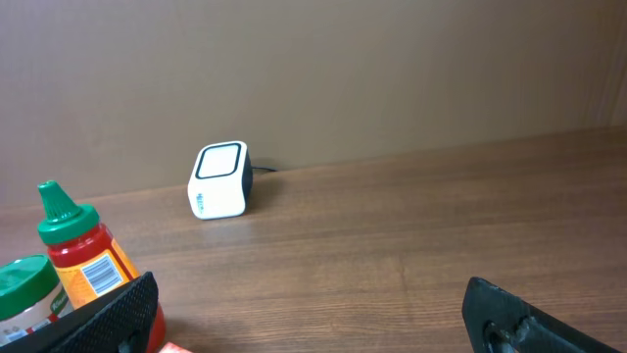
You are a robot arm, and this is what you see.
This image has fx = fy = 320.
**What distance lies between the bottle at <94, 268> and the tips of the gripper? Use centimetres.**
I estimate 24.0 centimetres.

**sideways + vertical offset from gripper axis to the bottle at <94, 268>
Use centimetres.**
Go 17.5 centimetres left and 10.3 centimetres down.

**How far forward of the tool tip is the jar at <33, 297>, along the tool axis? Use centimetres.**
Close to 14.3 centimetres.

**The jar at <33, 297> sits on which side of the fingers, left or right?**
I'd say left.

